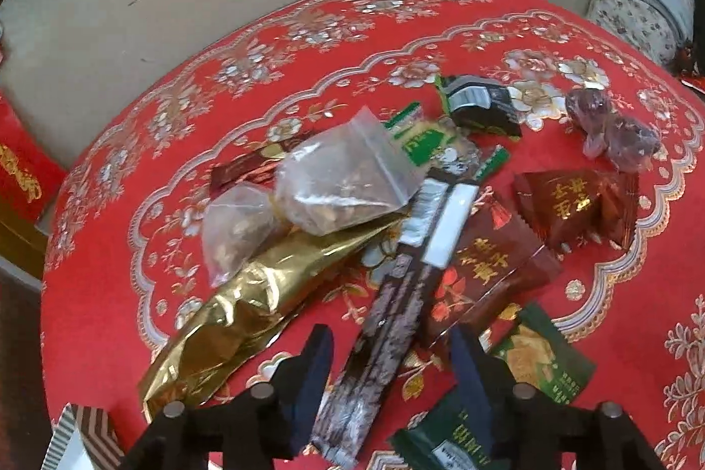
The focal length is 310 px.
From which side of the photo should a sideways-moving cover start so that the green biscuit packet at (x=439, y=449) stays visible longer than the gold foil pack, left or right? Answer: Left.
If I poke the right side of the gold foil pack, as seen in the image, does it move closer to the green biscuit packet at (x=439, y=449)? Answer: No.
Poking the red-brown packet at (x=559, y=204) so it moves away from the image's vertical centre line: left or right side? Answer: Left.
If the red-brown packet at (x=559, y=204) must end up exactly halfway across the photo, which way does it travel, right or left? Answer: Left.
